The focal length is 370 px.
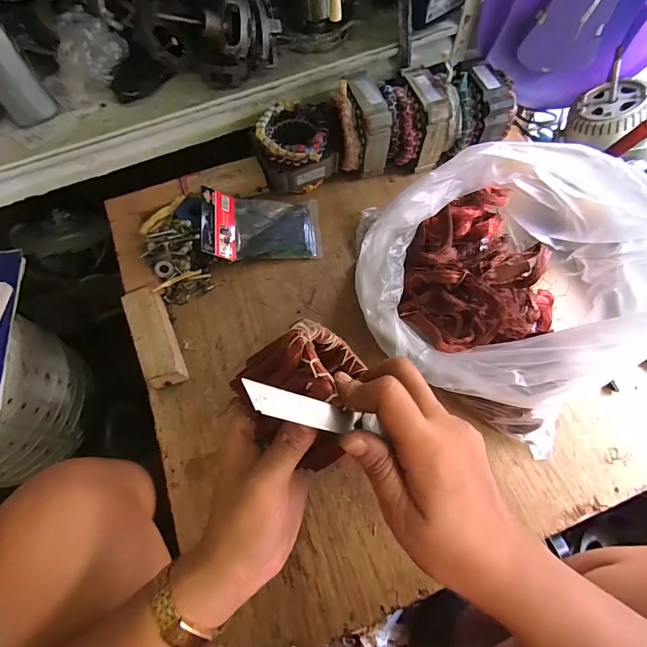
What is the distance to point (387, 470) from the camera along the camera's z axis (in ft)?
0.645

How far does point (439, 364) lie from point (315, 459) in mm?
164

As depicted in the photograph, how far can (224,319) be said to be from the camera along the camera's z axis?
1.601 feet

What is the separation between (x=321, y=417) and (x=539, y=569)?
13.8 centimetres

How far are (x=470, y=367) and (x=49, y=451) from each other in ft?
2.280

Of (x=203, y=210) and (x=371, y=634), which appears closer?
(x=203, y=210)

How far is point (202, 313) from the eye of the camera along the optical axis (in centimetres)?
49.2

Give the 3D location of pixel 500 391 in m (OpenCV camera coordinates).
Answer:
(0.165, 0.063, 0.344)

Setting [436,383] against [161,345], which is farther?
[161,345]

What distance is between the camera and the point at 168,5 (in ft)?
1.525

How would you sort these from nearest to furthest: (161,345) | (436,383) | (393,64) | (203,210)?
(436,383) < (161,345) < (203,210) < (393,64)

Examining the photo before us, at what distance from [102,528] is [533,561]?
285mm

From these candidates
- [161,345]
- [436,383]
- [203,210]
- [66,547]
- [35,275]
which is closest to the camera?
[66,547]

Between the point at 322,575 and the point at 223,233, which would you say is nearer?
the point at 322,575

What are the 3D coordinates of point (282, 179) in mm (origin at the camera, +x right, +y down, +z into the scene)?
(-57, -201, 516)

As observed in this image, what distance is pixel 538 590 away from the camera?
185mm

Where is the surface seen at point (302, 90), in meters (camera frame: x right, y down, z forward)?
(-0.031, -0.346, 0.550)

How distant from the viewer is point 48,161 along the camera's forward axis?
46.7 cm

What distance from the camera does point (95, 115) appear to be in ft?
1.678

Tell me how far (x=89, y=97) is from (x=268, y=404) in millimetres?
570

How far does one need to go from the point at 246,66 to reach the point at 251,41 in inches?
1.22

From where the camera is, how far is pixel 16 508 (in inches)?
10.36

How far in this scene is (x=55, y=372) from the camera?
2.003ft
